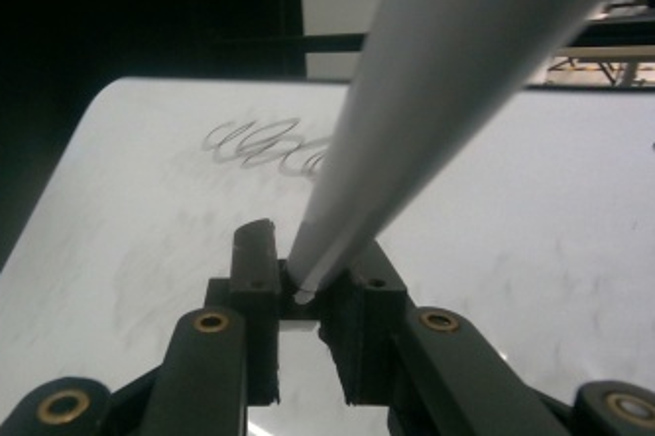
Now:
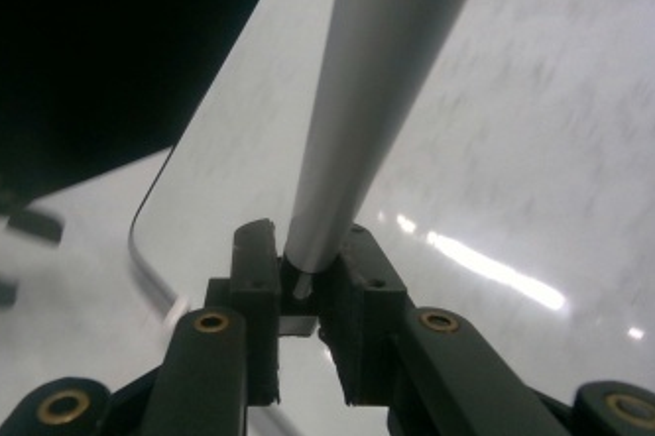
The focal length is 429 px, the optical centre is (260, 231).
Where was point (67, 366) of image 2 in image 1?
out of view
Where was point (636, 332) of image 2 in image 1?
out of view
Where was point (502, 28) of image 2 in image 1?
[262, 208]
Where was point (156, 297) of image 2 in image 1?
out of view
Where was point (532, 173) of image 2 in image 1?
[291, 373]
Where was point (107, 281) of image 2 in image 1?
out of view
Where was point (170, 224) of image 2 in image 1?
out of view
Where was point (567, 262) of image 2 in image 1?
out of view
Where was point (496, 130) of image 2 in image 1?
hidden
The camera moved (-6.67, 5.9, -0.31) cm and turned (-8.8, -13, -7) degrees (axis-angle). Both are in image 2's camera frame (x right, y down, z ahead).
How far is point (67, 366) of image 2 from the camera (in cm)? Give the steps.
In image 1: out of view, so can't triangulate
Depth ~ 30.1 cm
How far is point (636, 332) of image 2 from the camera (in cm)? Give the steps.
In image 1: out of view, so can't triangulate
Depth ~ 14.1 cm
